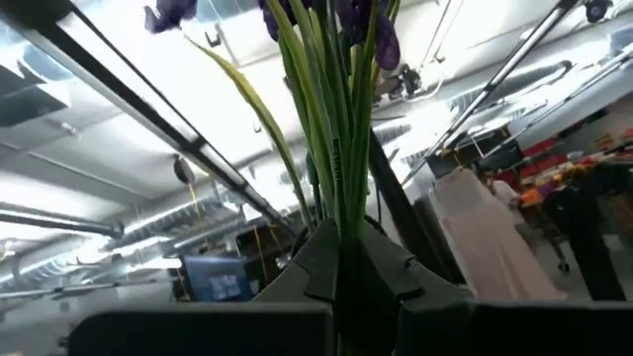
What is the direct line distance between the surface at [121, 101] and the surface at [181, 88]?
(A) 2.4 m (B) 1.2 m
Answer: (B)
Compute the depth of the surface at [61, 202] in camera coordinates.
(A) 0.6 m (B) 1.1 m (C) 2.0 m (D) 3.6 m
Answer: (D)
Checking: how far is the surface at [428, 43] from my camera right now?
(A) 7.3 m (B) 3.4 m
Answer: (B)
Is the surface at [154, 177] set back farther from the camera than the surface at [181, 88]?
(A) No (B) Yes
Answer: (B)
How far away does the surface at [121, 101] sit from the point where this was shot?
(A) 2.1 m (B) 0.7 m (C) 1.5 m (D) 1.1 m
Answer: (C)
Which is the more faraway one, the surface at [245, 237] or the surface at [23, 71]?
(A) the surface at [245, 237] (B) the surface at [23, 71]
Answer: (A)
